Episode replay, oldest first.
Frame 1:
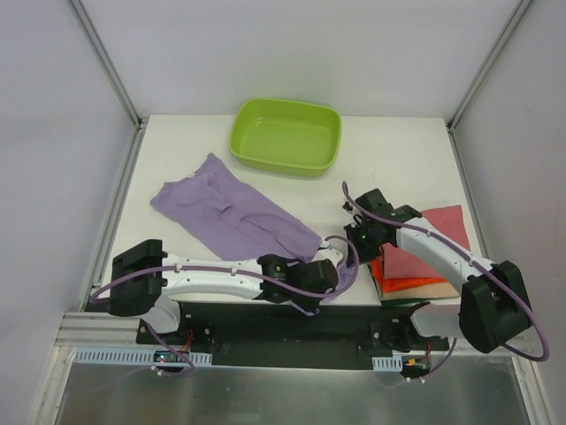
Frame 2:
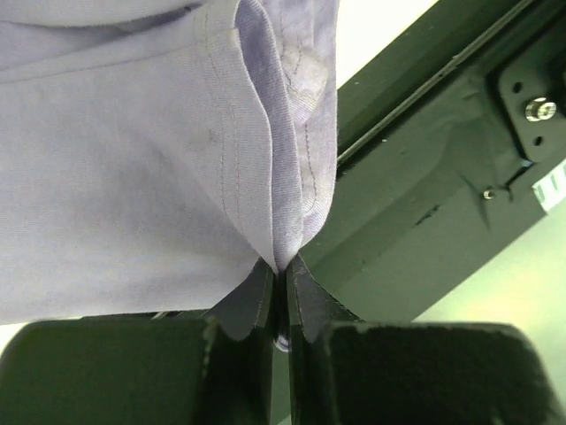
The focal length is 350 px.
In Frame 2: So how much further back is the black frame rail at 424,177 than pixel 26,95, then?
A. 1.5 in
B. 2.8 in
B

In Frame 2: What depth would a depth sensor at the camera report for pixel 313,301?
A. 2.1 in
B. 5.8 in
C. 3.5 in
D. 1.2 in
C

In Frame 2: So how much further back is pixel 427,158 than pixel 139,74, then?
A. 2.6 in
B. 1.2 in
A

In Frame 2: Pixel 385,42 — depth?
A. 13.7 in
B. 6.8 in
B

